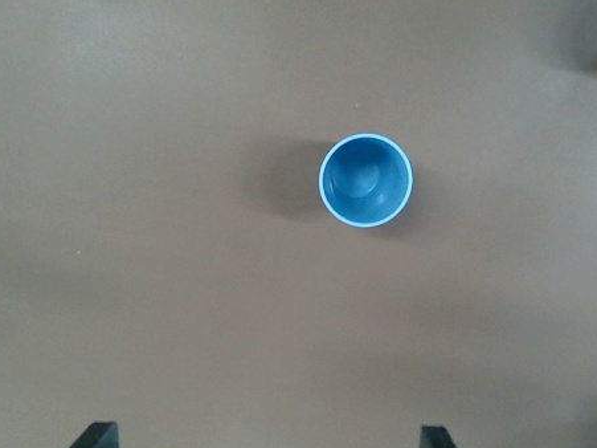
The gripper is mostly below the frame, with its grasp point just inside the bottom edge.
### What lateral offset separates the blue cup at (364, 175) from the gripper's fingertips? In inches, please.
right by 2.9 inches

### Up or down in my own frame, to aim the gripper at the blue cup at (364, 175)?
up

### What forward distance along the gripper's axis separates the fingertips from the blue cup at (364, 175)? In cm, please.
roughly 37.6 centimetres

